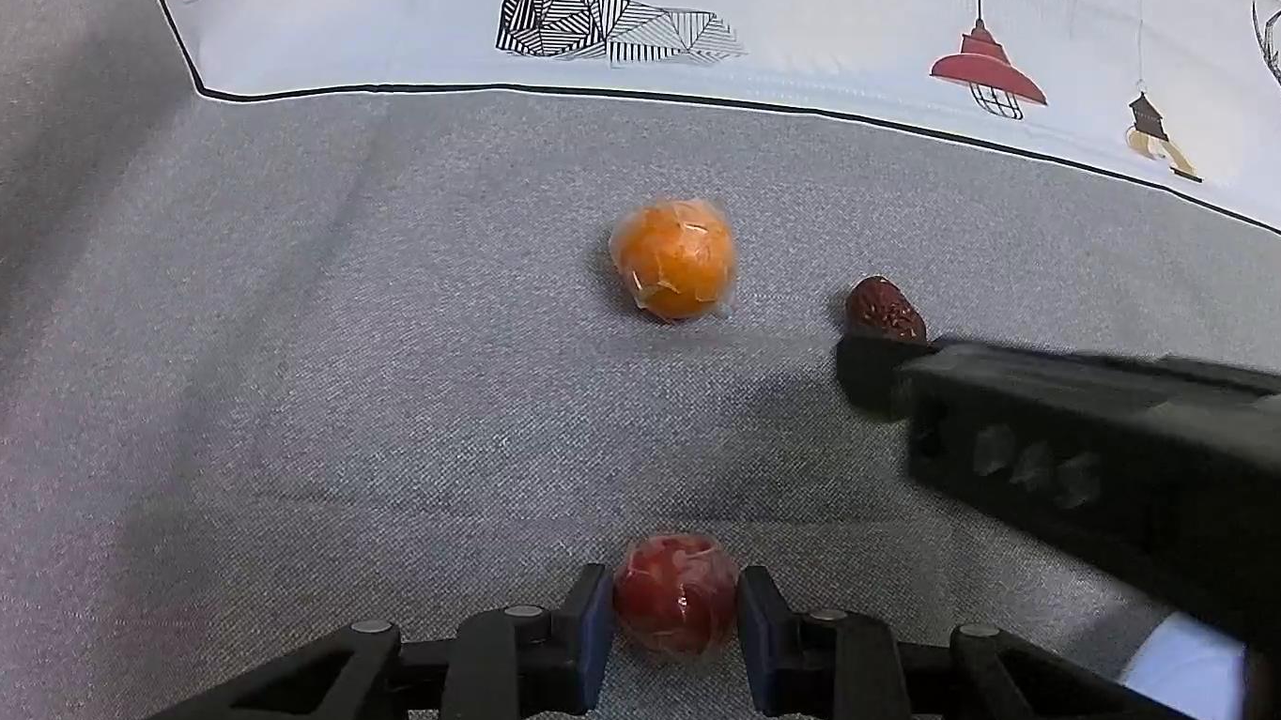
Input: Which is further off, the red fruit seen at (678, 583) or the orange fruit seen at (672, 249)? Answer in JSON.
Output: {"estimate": "orange fruit"}
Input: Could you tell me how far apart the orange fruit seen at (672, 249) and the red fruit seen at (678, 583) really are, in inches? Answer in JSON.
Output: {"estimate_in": 4}
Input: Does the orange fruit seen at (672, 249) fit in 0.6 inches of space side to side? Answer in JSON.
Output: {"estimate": false}
